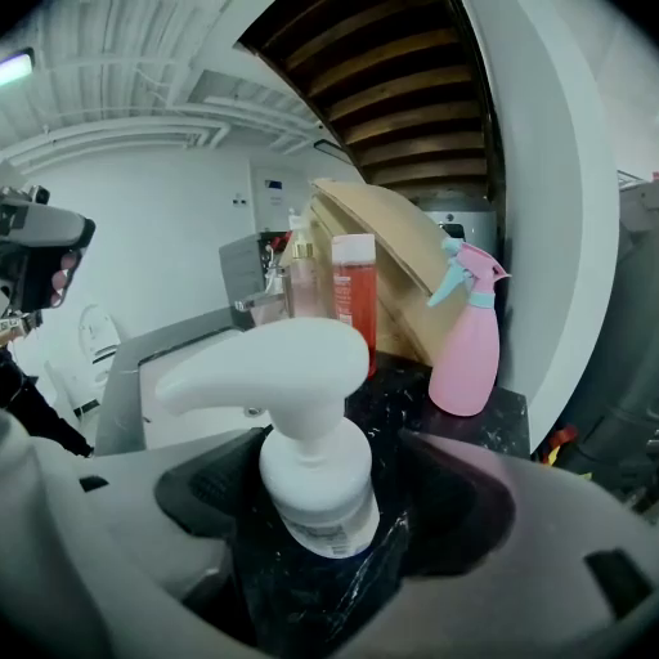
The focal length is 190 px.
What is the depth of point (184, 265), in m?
1.808
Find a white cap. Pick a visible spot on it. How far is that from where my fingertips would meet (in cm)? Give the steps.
Where the fingertips would meet: at (316, 422), depth ~ 10.7 cm
White cap: at (354, 250), depth ~ 22.6 cm
Forward = object depth - fingertip depth = 22.6 - 10.7 = 11.9 cm
Right of the fingertips ~ 3.8 cm
Down from the fingertips ~ -15.3 cm
Total distance = sqrt(forward**2 + right**2 + down**2) = sqrt(11.9**2 + 3.8**2 + (-15.3)**2) = 19.8 cm
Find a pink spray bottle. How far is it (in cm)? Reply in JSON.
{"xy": [467, 341], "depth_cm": 19.6}
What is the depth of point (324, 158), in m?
2.783
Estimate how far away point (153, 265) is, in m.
1.553
